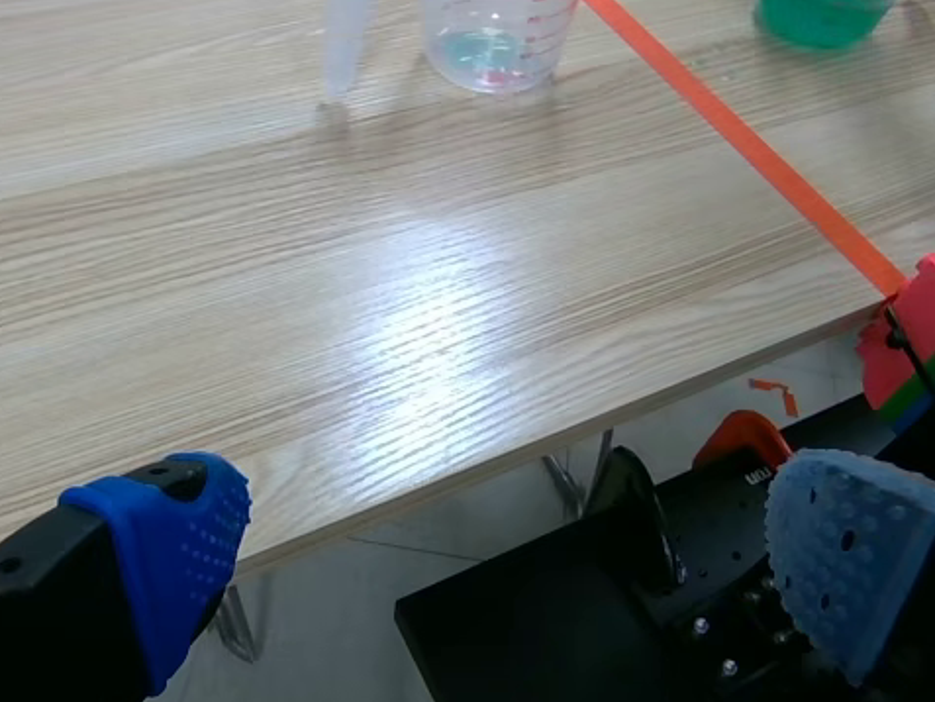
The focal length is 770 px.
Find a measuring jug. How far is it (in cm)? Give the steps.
Position in the image: (494, 24)
Edges: (426, 32), (565, 32)
Size in the image = 565 - 426 = 139 px
Real size ≈ 7.1 cm
Depth = focal length * real size / size in the image = 770 * 7.1 / 139 = 39.3 cm
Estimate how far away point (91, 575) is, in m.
0.086
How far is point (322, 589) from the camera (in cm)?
100.4
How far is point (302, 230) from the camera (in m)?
0.342
